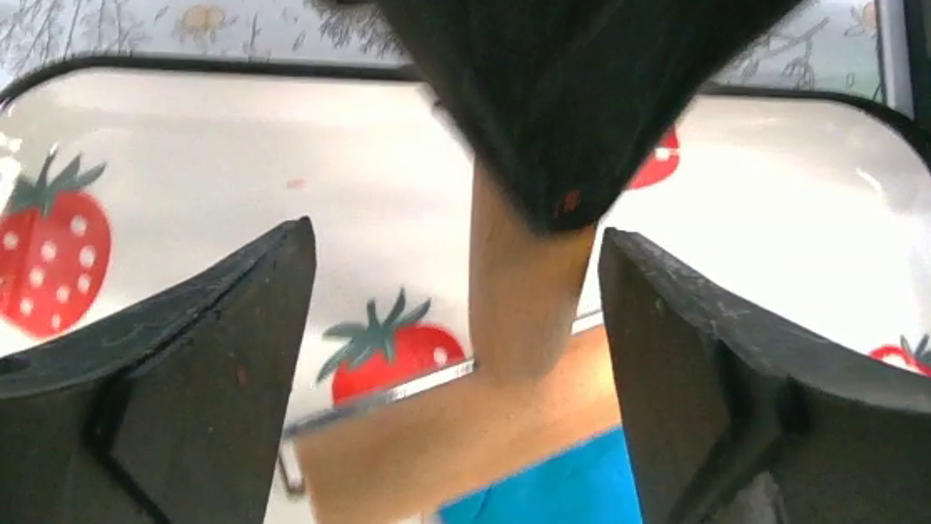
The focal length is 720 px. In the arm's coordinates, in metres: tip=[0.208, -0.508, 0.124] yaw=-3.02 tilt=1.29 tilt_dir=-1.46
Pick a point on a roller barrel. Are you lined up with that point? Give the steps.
Roller barrel: pixel (454, 444)
Going straight down, the gripper lands at: (453, 247)
Gap right in the image ≈ 0.000 m
Gap up in the image ≈ -0.037 m
Image right, in the arm's axes = (cos(yaw), sin(yaw)) = (cos(-3.02), sin(-3.02)) = (-0.993, -0.121)
Image up, in the arm's axes = (-sin(yaw), cos(yaw)) = (0.121, -0.993)
Move = gap right × image right + gap up × image up = 0.000 × (-0.993, -0.121) + (-0.037) × (0.121, -0.993) = (-0.004, 0.037) m
Target = tip + move = (0.208, -0.508) + (-0.004, 0.037) = (0.204, -0.471) m
Distance to move = √((-0.004)² + 0.037²) = 0.037 m
Lined up (within 0.02 m)? 0.037 ≥ 0.02, so no
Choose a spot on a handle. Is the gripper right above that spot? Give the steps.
Handle: pixel (526, 276)
Going straight down, the gripper lands at: (453, 247)
Gap right in the image ≈ 0.012 m
Gap up in the image ≈ -0.012 m
Image right, in the arm's axes = (cos(yaw), sin(yaw)) = (cos(-3.02), sin(-3.02)) = (-0.993, -0.121)
Image up, in the arm's axes = (-sin(yaw), cos(yaw)) = (0.121, -0.993)
Move = gap right × image right + gap up × image up = 0.012 × (-0.993, -0.121) + (-0.012) × (0.121, -0.993) = (-0.013, 0.010) m
Target = tip + move = (0.208, -0.508) + (-0.013, 0.010) = (0.195, -0.498) m
Distance to move = √((-0.013)² + 0.010²) = 0.016 m
Lined up (within 0.02 m)? 0.016 < 0.02, so yes
